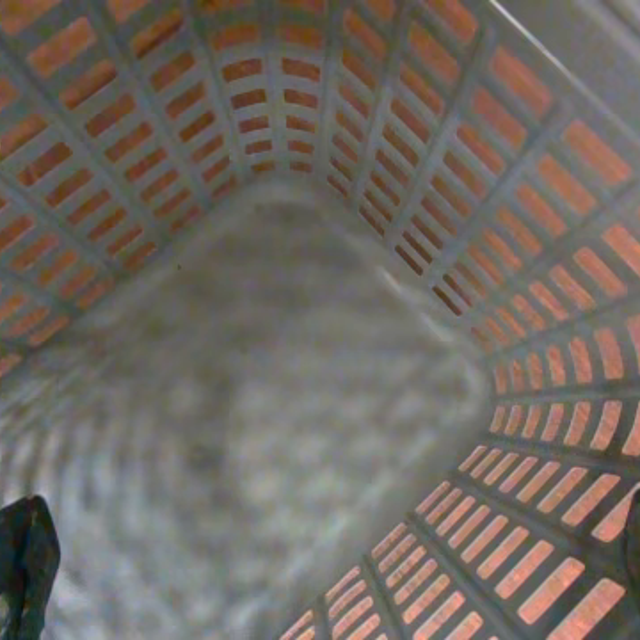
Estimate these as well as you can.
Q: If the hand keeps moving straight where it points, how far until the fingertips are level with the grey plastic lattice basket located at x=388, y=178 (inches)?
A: approximately 10.1 inches
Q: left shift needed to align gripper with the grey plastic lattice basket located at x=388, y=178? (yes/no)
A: no
